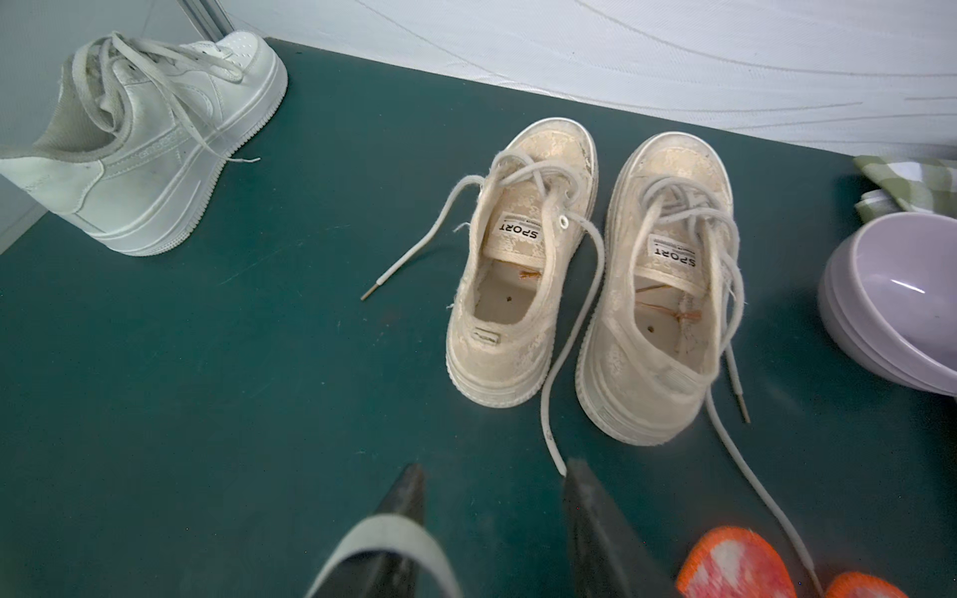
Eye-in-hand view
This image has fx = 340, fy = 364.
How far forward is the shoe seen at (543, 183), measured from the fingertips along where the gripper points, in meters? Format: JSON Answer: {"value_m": 0.183}
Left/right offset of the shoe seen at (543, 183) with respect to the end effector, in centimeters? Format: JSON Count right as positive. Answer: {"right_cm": 3.6}
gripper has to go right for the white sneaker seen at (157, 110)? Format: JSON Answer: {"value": false}
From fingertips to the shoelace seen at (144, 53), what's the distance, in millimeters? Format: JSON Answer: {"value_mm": 430}
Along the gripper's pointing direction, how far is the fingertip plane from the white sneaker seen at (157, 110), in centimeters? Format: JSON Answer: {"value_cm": 26.1}
